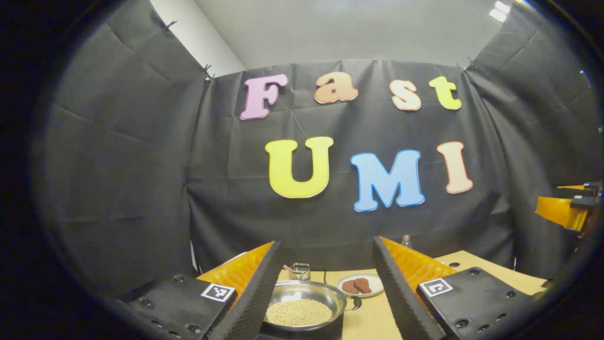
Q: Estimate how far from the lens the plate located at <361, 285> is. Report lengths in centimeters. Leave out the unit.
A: 62
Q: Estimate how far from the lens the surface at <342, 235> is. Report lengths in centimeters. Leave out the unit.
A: 86
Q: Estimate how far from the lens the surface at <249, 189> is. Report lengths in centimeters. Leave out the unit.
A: 96
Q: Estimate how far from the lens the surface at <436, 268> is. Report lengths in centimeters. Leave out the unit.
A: 7
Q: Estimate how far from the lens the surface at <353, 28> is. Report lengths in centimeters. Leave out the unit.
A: 171
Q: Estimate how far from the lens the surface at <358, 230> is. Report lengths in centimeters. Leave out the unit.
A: 85
